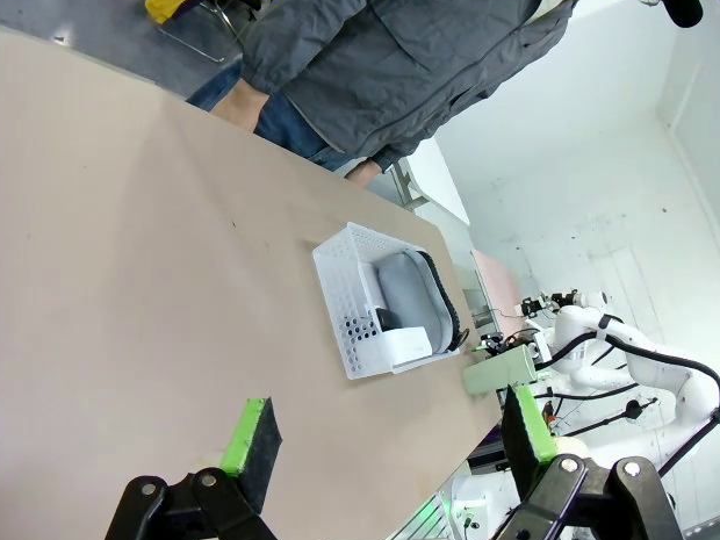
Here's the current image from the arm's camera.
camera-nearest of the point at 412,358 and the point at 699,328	point at 412,358
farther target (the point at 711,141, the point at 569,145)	point at 569,145
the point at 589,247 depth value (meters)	2.91
